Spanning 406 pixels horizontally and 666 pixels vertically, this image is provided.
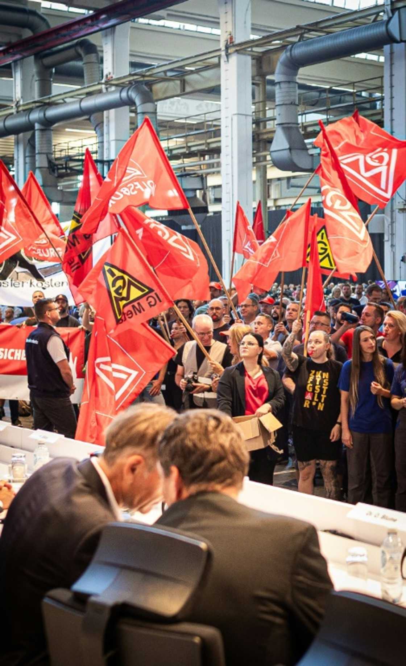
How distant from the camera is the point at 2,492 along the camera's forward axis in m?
4.53

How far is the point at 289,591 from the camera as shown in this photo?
6.97ft

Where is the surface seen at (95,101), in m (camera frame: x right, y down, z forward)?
(-2.60, -5.61, 21.02)

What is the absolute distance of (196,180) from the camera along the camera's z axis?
25969 millimetres

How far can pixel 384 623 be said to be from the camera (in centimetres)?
165

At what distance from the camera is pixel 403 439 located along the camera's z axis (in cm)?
638

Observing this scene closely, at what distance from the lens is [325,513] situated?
13.7 feet

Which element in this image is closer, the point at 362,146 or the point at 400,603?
the point at 400,603

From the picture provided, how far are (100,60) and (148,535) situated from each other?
25.4 metres

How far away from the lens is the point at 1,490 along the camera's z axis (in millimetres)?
4555

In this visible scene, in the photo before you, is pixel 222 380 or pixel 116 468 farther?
pixel 222 380

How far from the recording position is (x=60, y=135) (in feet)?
106

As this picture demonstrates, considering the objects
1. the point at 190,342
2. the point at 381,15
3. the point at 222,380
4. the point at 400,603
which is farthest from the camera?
the point at 381,15

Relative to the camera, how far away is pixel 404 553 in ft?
12.3

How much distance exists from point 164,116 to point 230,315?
62.7ft

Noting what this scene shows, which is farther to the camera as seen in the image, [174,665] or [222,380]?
[222,380]

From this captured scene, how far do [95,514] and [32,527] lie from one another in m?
0.19

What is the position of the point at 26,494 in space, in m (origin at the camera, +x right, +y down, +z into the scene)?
(-0.53, 0.48, 2.60)

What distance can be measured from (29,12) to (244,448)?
2252cm

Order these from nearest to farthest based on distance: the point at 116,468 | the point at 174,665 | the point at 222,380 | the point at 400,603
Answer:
1. the point at 174,665
2. the point at 116,468
3. the point at 400,603
4. the point at 222,380

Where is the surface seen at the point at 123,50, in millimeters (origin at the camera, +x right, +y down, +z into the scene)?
(-1929, -6864, 21125)

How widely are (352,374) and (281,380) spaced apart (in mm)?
756

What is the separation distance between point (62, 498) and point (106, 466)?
20 cm
